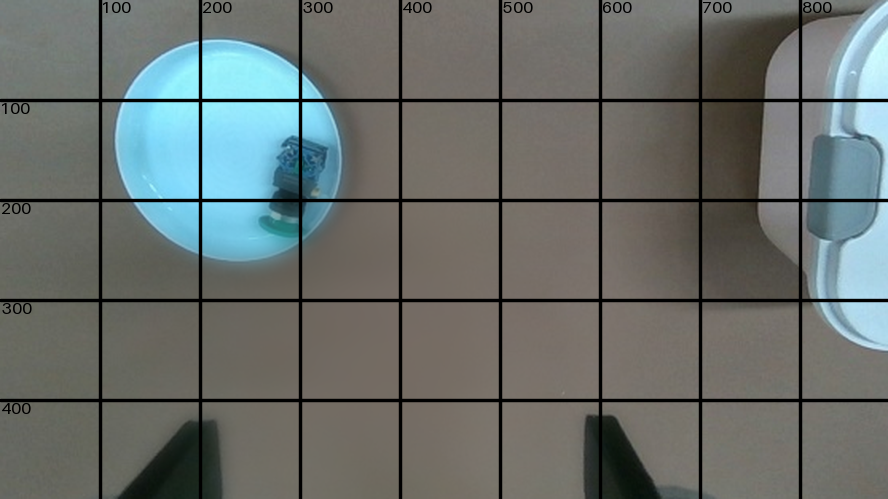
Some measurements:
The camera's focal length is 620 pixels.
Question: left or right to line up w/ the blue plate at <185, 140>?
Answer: Left

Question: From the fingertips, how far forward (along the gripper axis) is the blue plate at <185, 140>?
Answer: ~35.9 cm

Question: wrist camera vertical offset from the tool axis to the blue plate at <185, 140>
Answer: Up 7.6 cm

